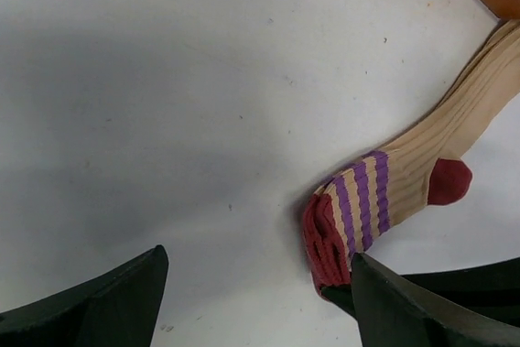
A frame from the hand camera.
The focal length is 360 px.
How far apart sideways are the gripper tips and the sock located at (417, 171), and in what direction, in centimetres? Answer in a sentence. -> The sideways correction needed to align the end effector with the sock located at (417, 171) is 12.1 centimetres right.
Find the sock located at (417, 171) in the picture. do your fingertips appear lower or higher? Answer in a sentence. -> In the picture, the fingertips appear lower than the sock located at (417, 171).
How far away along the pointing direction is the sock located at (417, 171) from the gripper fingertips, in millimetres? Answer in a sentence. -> The forward distance from the fingertips along the tool axis to the sock located at (417, 171) is 131 millimetres.
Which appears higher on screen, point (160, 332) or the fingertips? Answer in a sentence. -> The fingertips are higher in the picture.
